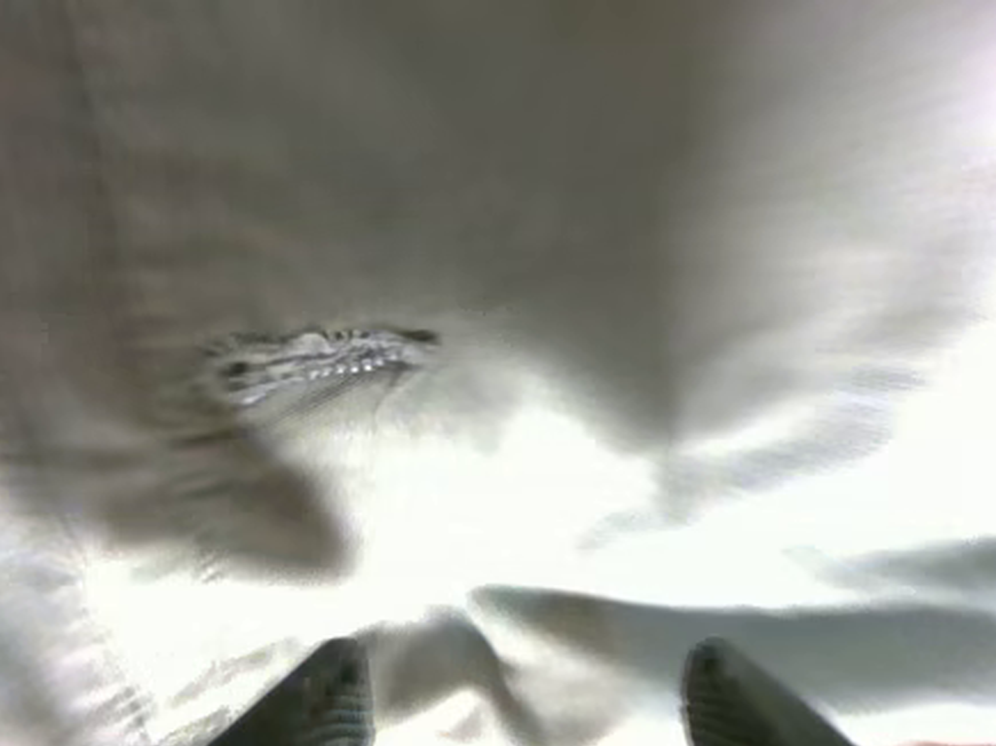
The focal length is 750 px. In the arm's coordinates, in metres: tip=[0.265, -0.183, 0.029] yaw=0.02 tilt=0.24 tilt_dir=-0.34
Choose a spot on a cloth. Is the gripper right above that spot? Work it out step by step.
Cloth: at (809, 250)
Going straight down, the gripper lands at: (467, 475)
Offset right in the image ~ 0.059 m
Offset up in the image ~ 0.038 m
Image right, in the arm's axes = (cos(yaw), sin(yaw)) = (cos(0.02), sin(0.02)) = (1.000, 0.020)
Image up, in the arm's axes = (-sin(yaw), cos(yaw)) = (-0.020, 1.000)
Move = offset right * image right + offset up * image up = 0.059 * (1.000, 0.020) + 0.038 * (-0.020, 1.000) = (0.058, 0.039) m
Goal = tip + move = (0.265, -0.183) + (0.058, 0.039) = (0.323, -0.144) m
Distance to move = sqrt(0.058**2 + 0.039**2) = 0.070 m
Lined up (within 0.02 m)? 0.070 >= 0.02, so no
